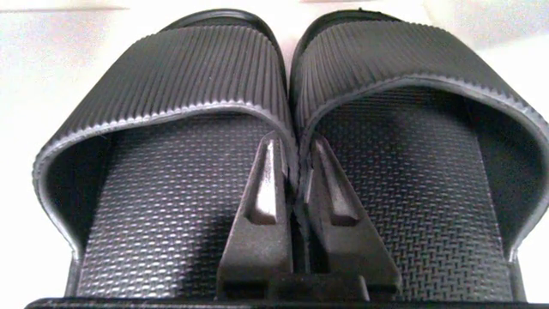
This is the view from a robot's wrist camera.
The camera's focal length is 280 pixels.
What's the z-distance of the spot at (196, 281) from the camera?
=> Its depth is about 4.3 inches.
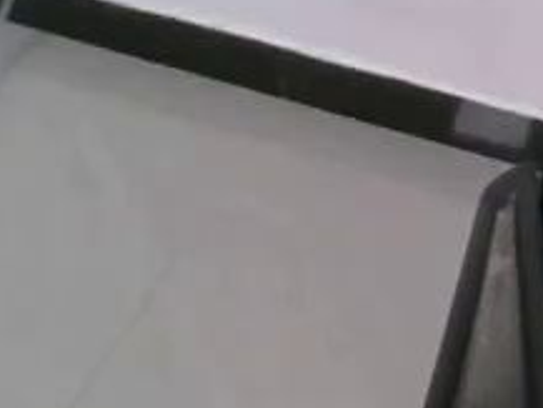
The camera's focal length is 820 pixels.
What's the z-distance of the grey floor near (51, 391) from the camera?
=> Its depth is about 33.5 inches.
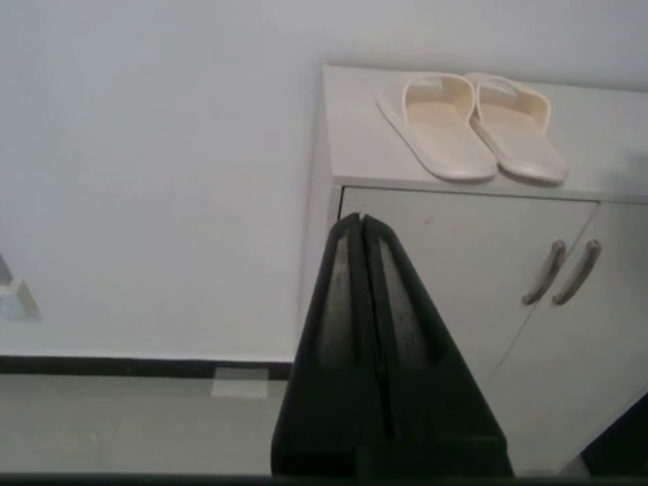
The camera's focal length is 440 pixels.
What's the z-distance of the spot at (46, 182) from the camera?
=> Its depth is about 29.6 inches.
